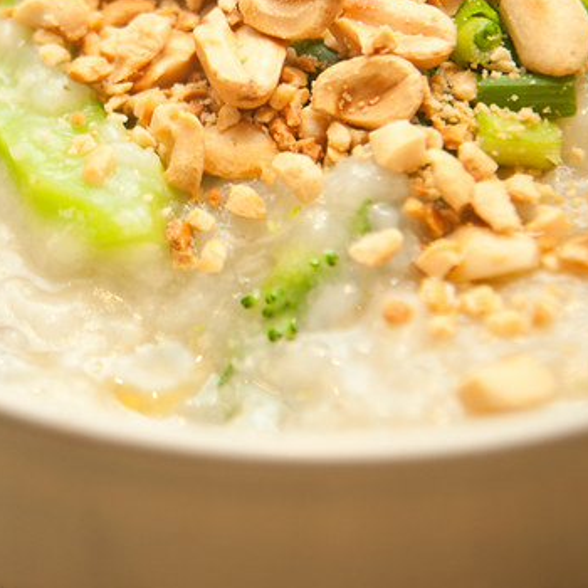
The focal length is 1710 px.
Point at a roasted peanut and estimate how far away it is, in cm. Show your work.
Pixel: (393, 27)
Edges: (338, 17), (456, 41)
Size in the image = sqrt((456 - 338)^2 + (41 - 17)^2) = 120 px
Physical size ≈ 1.3 cm
Distance = focal length * physical size / size in the image = 1710 * 1.3 / 120 = 18.5 cm
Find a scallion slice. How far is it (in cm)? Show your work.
Pixel: (530, 93)
Edges: (476, 88), (577, 98)
Size in the image = sqrt((577 - 476)^2 + (98 - 88)^2) = 101 px
Physical size ≈ 1.1 cm
Distance = focal length * physical size / size in the image = 1710 * 1.1 / 101 = 18.6 cm
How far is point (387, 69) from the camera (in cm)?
18.1
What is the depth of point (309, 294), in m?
0.176
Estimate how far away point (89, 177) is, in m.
0.181
